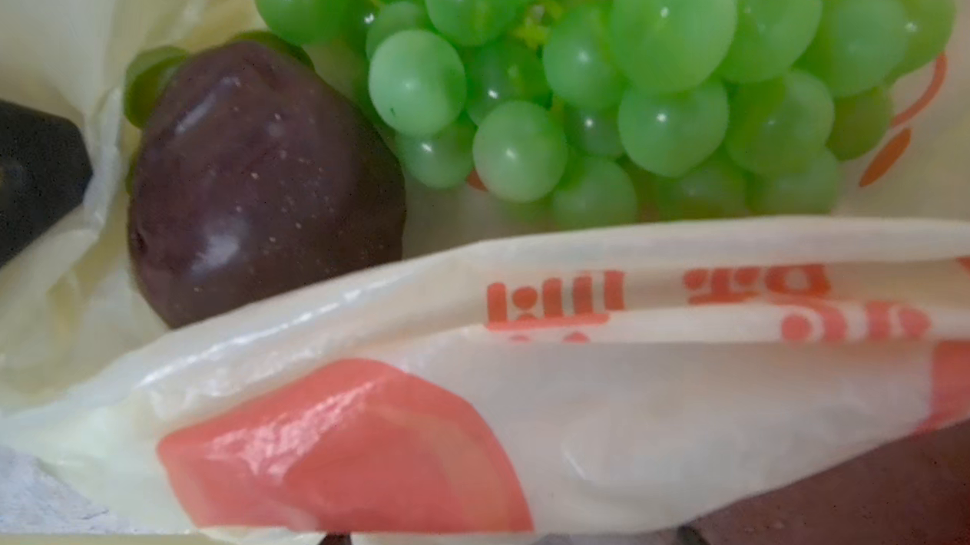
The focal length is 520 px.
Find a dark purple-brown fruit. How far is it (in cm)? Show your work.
Location: (267, 184)
Endpoints: (130, 208), (377, 132)
Size in pixels = √((377 − 130)² + (208 − 132)²) = 258 px
Real size ≈ 4.8 cm
Depth = focal length × real size ÷ size in pixels = 520 × 4.8 ÷ 258 = 9.7 cm
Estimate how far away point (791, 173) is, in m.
0.097
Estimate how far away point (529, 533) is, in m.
0.080
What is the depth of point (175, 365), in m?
0.081
